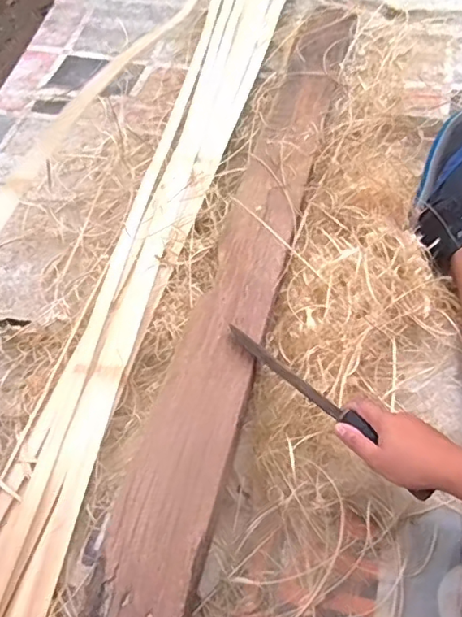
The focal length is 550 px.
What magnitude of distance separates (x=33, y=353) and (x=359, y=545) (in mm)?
546

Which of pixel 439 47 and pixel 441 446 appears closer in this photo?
pixel 441 446

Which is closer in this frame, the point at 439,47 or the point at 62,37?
the point at 439,47

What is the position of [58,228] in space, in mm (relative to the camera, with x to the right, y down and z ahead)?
(-318, -146, 1011)

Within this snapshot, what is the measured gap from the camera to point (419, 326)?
0.820 metres

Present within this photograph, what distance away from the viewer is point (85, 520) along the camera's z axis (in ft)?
2.258

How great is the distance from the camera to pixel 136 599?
0.532m

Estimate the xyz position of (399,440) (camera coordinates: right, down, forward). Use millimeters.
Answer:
(186, 145, 606)

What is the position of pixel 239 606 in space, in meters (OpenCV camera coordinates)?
(0.009, 0.332, 0.610)

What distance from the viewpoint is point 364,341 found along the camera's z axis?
2.584 feet

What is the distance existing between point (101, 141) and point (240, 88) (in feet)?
1.021

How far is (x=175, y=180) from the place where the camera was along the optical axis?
1.005 m

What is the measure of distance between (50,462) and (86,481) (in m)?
0.056

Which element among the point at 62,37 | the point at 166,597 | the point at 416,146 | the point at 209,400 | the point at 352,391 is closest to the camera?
the point at 166,597

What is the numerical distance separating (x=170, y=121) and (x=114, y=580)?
0.884 meters

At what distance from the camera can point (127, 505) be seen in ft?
1.923

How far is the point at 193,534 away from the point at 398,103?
89.9cm

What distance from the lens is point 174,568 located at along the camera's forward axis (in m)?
0.549

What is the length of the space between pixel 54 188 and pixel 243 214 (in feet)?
1.458

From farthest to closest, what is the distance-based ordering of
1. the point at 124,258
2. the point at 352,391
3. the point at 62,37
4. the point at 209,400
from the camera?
the point at 62,37 > the point at 124,258 > the point at 352,391 > the point at 209,400

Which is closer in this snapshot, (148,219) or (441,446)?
(441,446)

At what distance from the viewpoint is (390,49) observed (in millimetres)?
1186

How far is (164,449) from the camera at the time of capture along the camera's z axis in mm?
618
